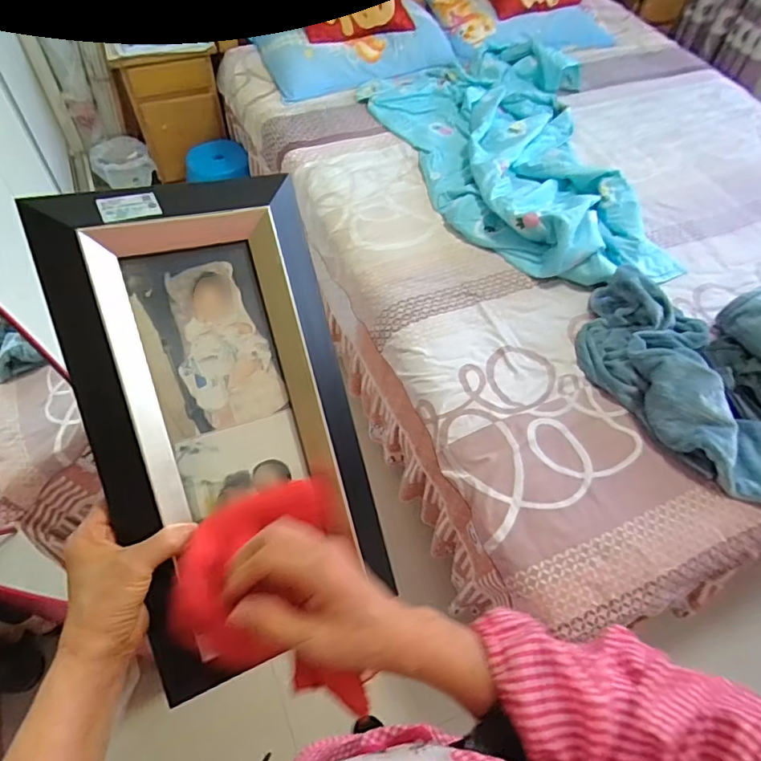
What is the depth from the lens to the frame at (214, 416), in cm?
41.4
